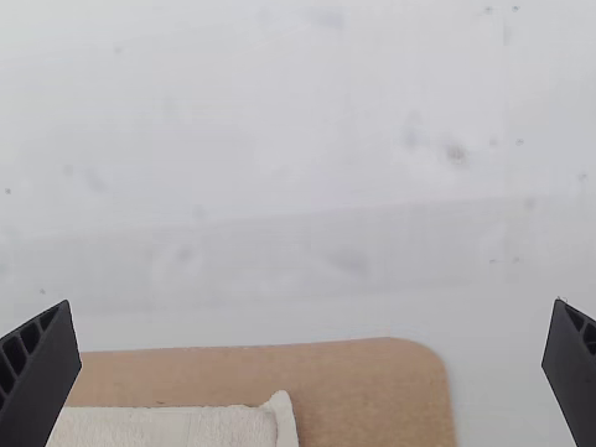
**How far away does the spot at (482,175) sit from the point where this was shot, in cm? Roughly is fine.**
I'd estimate 74 cm.

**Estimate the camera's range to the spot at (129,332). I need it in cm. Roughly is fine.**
Roughly 51 cm from the viewpoint.

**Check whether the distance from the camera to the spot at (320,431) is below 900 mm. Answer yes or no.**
yes

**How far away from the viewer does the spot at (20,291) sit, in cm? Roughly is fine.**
About 86 cm.

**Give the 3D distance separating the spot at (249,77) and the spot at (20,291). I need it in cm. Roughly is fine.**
My estimate is 44 cm.

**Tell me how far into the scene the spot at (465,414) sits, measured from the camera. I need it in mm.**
Around 371 mm.

